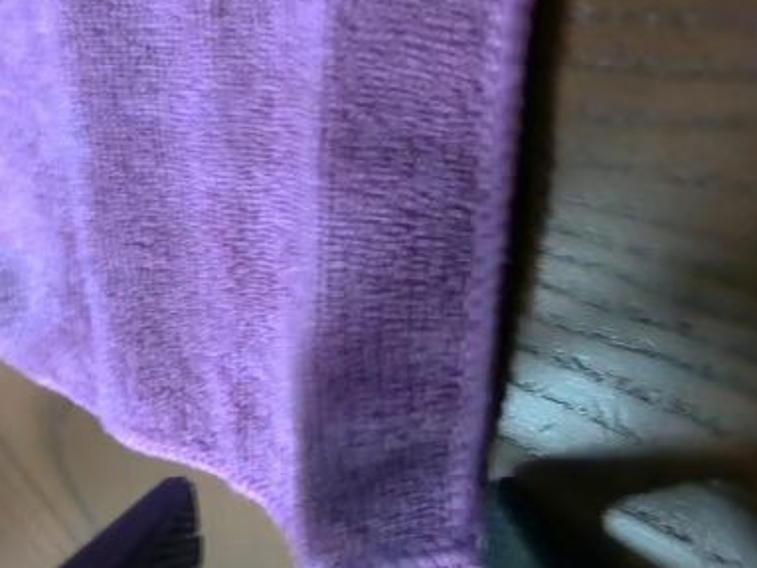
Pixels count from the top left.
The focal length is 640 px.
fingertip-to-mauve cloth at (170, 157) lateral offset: Left 3.4 cm.
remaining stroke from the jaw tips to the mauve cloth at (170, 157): 5.9 cm.
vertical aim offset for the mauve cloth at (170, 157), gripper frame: Up 4.2 cm.
